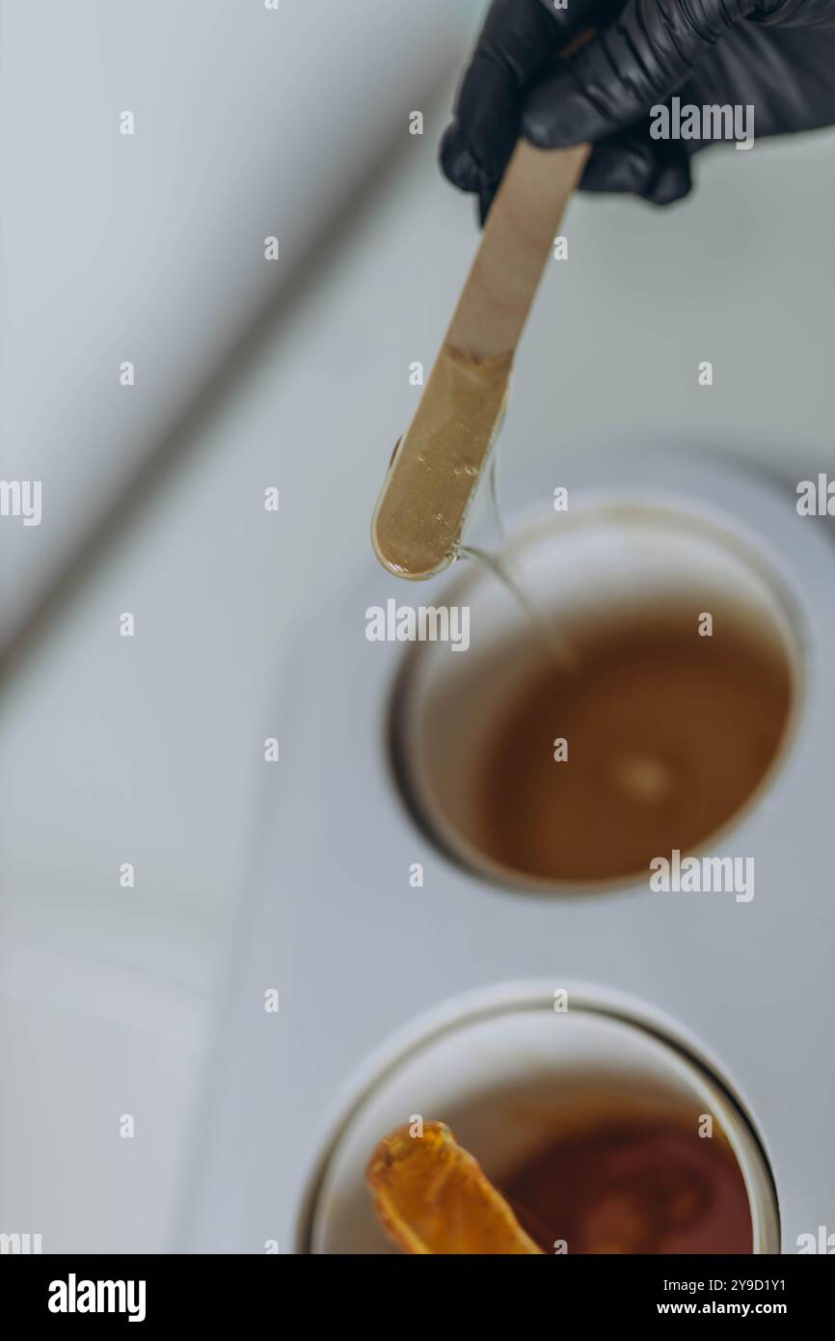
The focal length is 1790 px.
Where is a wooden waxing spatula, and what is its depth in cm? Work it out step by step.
Pixel: (471, 369)
Edges: (399, 574), (549, 151)
Span in pixels = sqrt((549 - 399)**2 + (574 - 151)**2) = 449 px
Actual span ~ 9.3 cm
Depth = focal length * actual span / span in pixels = 1790 * 9.3 / 449 = 37.1 cm
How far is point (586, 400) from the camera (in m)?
0.472
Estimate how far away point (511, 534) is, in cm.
43.4
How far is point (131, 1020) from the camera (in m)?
0.479
